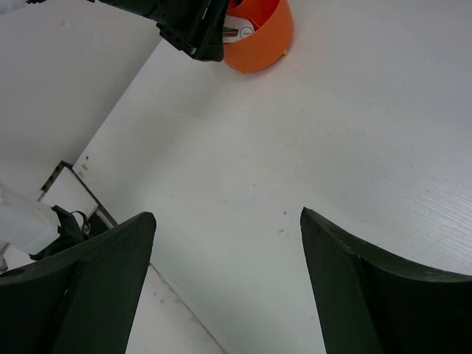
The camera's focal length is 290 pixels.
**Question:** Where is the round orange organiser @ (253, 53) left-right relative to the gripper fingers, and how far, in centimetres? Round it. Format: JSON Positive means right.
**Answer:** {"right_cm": 3}

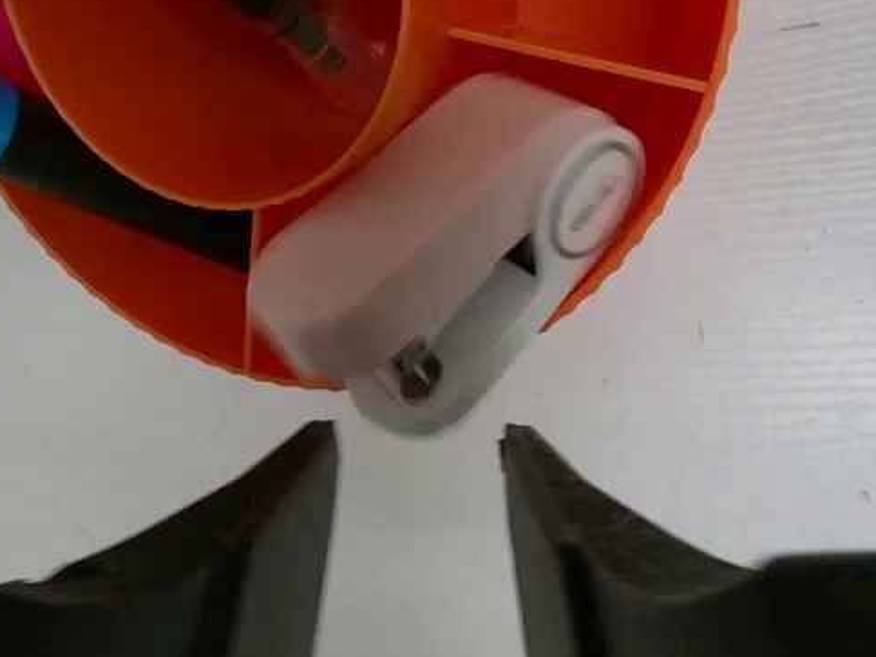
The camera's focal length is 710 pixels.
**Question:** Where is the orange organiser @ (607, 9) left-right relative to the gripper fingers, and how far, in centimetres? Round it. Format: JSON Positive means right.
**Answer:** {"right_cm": 5}

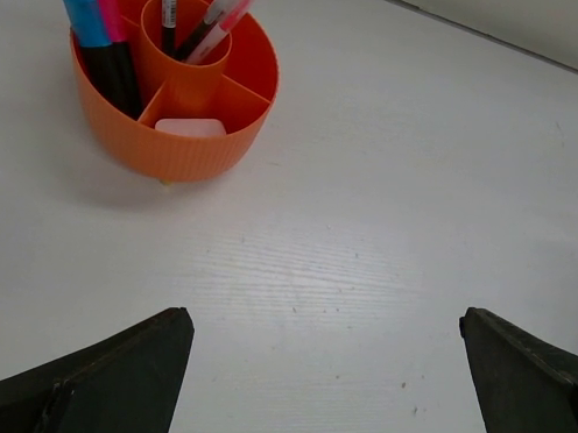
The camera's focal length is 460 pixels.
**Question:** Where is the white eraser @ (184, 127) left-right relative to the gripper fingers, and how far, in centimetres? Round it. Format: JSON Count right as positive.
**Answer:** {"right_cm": -12}

